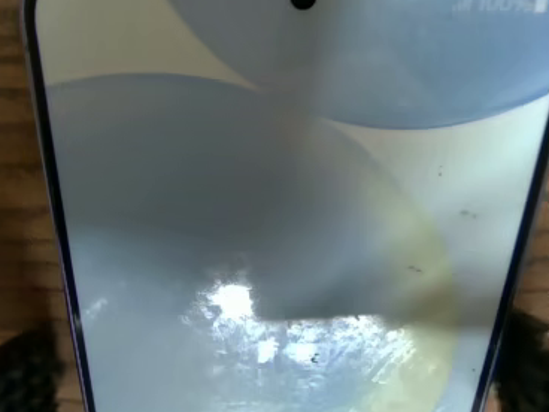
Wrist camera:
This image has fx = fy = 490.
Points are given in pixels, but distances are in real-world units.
Operator: Please give distance of the spot at pixel column 18, row 320 from the spot at pixel column 351, row 270.
Robot: It's about 6.6 cm.
Operator: Please give distance of the spot at pixel column 49, row 247 from the spot at pixel column 249, row 248.
Robot: It's about 3.8 cm.
Operator: Please give distance of the spot at pixel column 17, row 153 from the spot at pixel column 333, row 338.
Robot: It's about 6.4 cm.
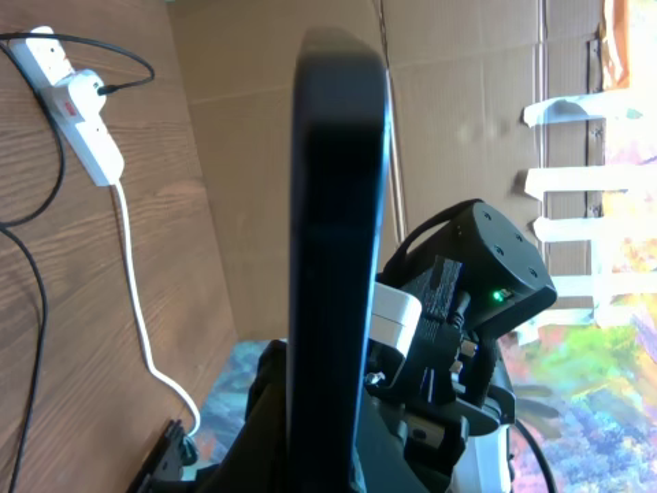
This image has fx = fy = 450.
Operator: Please give distance of the spot at pixel column 247, row 67 from the spot at pixel column 616, row 206.
Robot: It's about 85.8 cm.
Operator: Please give distance of the spot at pixel column 163, row 311 from the spot at pixel column 567, row 259.
Robot: It's about 88.1 cm.
Operator: Please give distance of the spot at pixel column 429, row 62 from the spot at pixel column 82, row 441.
Robot: It's about 90.5 cm.
